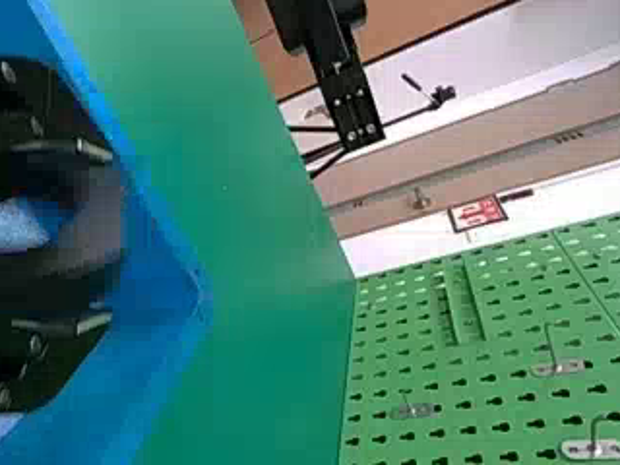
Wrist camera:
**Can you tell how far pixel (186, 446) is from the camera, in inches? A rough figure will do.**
16 inches

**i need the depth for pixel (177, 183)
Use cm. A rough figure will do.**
53 centimetres

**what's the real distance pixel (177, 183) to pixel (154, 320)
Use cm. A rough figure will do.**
25 centimetres

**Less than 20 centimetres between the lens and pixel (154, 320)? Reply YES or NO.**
NO

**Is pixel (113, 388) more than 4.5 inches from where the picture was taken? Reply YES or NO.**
YES

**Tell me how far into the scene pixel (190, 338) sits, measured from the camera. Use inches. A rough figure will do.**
12 inches

